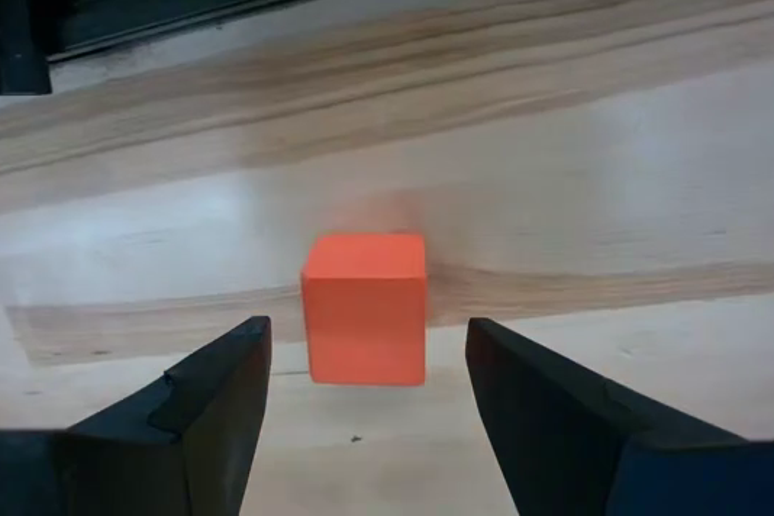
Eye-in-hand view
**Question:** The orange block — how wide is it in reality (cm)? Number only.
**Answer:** 2.9

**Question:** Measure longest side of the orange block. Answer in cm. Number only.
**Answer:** 4.1

